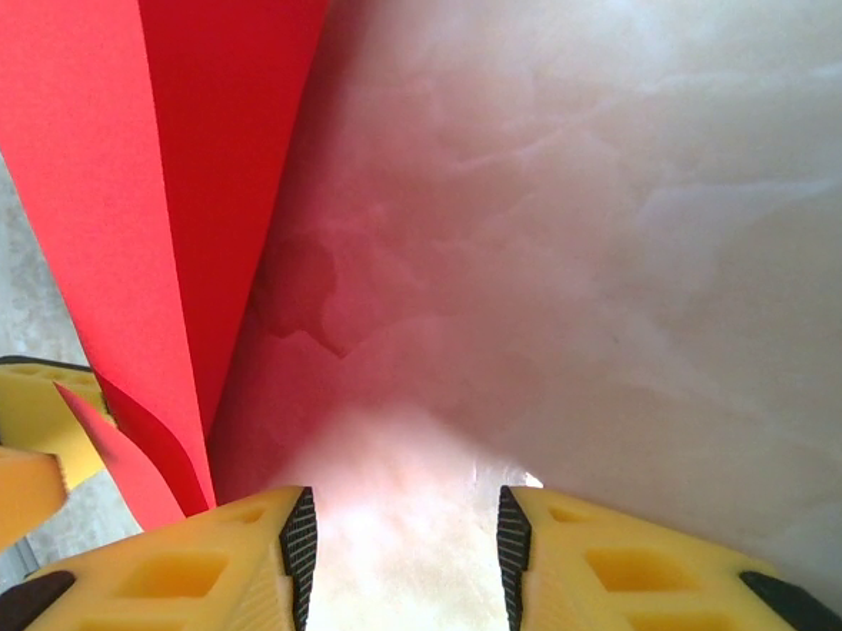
(1) Give me the side offset to the red paper at (x=180, y=86), measured from the fingertips.
Options: 3.8 centimeters left | 3.8 centimeters right
Solution: 3.8 centimeters left
(2) Where is the red paper at (x=180, y=86) vertically relative to where my hand is pointing, in the wrist camera image?
Options: 6.4 centimeters up | 6.4 centimeters down
Solution: 6.4 centimeters up
(3) From this vantage point, how far off is the red paper at (x=180, y=86)?
Options: 9.4 centimeters | 47.4 centimeters | 16.1 centimeters | 27.6 centimeters
Solution: 9.4 centimeters
